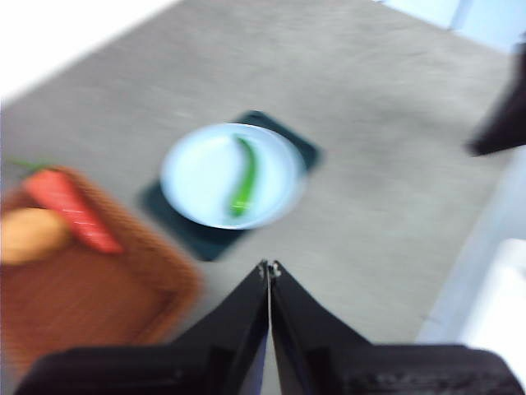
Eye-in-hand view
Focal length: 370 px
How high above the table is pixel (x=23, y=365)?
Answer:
It's 0.06 meters up.
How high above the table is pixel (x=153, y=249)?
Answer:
Its height is 0.05 meters.
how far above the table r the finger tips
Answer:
I'd estimate 0.35 meters.
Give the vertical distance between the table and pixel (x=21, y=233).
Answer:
Its height is 0.07 meters.
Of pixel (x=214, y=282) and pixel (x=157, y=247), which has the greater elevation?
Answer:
It's pixel (x=157, y=247).
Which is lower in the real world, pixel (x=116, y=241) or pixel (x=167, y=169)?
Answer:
It's pixel (x=167, y=169).
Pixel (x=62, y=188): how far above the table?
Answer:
It's 0.07 meters up.
